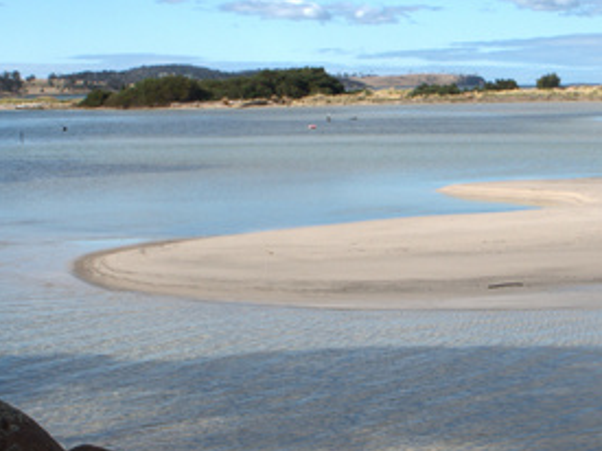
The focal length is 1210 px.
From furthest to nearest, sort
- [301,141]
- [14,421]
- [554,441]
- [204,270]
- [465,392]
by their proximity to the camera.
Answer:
[301,141] > [204,270] > [465,392] > [554,441] > [14,421]

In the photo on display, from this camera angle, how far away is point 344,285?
15.6 m

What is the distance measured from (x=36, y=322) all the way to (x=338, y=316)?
11.0 ft

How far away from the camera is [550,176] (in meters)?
33.0

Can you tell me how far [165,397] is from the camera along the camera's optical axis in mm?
10192

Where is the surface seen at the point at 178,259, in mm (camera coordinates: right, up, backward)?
(-1809, -506, -18546)

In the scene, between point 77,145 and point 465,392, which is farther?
point 77,145

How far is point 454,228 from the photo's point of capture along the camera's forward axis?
67.5 ft

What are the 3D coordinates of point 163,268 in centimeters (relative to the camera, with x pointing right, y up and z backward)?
(-195, -61, -1776)

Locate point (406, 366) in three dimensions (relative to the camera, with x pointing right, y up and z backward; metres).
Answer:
(0.95, -1.27, -10.93)

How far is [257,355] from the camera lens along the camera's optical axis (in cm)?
1170

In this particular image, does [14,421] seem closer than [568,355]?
Yes

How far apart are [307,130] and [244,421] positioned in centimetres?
7022

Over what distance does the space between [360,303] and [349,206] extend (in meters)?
12.6

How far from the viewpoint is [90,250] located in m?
20.6

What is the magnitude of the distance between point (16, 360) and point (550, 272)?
7.14 m

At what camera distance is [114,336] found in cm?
1300

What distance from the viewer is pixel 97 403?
10110 millimetres

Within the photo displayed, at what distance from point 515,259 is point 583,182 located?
1300cm

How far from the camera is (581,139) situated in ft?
176

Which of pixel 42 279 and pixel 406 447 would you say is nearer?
pixel 406 447

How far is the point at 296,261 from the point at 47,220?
10272 mm

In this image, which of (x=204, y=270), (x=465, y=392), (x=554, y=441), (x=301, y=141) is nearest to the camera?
(x=554, y=441)
